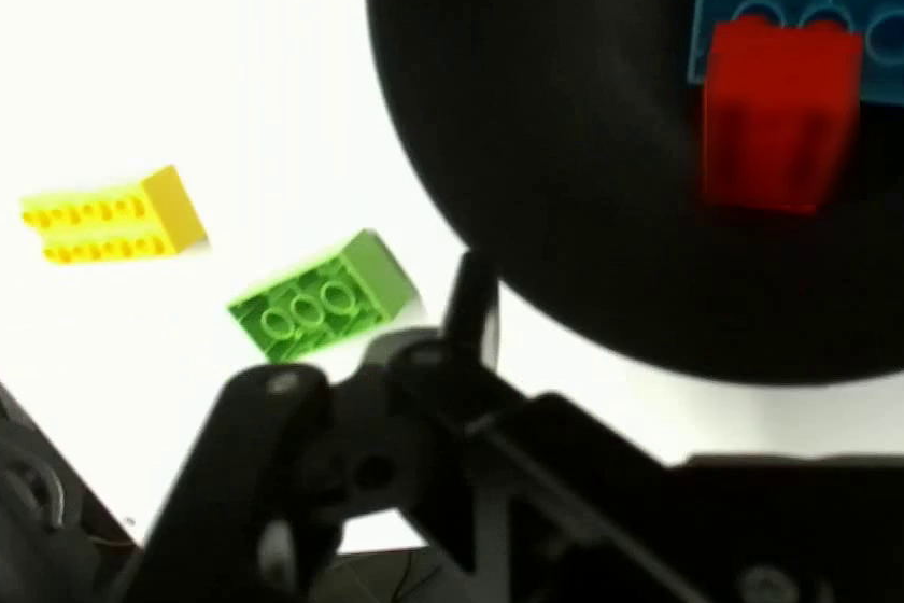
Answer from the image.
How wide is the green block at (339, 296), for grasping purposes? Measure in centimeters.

3.0 centimeters wide.

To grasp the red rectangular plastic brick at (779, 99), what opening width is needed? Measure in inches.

It measures about 1.3 inches.

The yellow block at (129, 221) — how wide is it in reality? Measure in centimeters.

Close to 2.8 centimeters.

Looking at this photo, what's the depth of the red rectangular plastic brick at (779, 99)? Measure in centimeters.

I'd estimate 17.3 centimeters.

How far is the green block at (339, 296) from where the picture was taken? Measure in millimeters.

It's about 289 millimeters away.

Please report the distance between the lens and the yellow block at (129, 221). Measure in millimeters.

Roughly 298 millimeters.

